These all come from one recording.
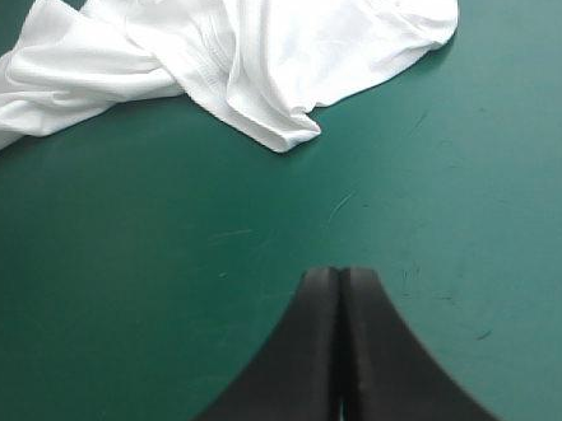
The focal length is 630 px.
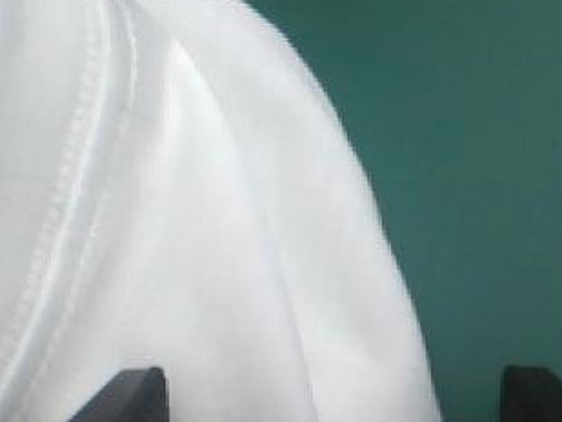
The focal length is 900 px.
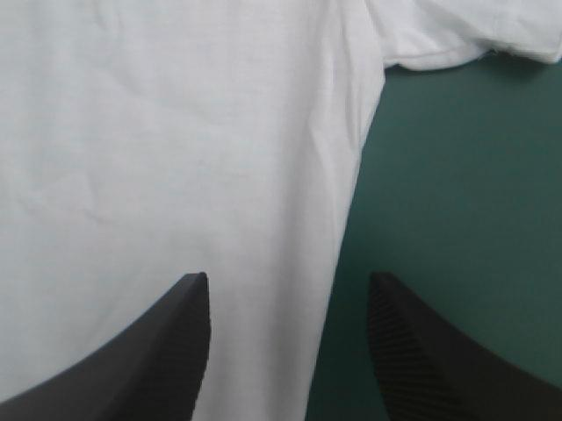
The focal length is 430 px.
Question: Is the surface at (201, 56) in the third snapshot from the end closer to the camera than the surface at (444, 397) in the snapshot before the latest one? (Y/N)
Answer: N

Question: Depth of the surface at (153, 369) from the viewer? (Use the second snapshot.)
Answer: 4.7 inches

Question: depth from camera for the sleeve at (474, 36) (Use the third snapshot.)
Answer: 6.9 inches

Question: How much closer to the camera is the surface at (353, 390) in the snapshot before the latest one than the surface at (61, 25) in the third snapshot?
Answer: 1.7 inches

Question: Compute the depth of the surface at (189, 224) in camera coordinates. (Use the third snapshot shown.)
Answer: 6.9 inches

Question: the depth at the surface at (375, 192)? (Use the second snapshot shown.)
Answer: 6.8 inches

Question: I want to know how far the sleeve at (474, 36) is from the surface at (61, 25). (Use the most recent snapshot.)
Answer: 6.7 inches

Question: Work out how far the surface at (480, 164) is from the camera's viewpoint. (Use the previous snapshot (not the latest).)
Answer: 6.8 inches

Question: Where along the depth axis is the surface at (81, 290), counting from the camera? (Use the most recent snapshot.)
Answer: 6.9 inches

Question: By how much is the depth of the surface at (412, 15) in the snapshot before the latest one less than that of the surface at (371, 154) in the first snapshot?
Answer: 7.2 inches

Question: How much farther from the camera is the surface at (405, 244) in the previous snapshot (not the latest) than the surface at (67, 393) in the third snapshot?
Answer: 4.1 inches

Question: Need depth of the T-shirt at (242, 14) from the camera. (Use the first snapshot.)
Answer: 16.6 inches

